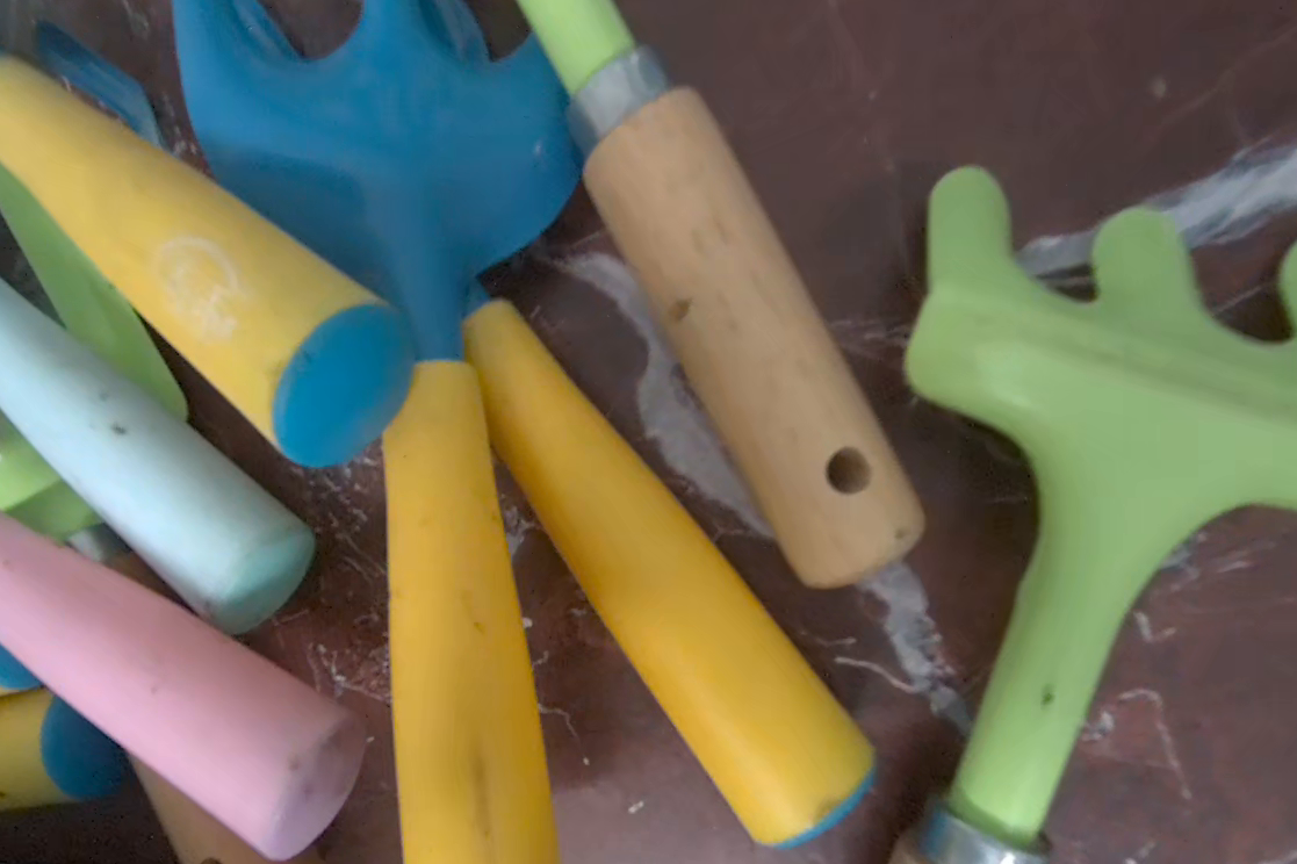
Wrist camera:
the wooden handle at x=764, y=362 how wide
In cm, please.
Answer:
Just about 2.3 centimeters.
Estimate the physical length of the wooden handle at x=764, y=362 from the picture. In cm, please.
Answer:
About 7.9 centimeters.
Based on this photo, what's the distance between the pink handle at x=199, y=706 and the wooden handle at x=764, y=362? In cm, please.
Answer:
It's about 11.0 centimeters.
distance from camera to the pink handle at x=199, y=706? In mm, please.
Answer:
135 millimeters from the camera.
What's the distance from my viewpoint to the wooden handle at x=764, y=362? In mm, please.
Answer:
128 millimeters, roughly.
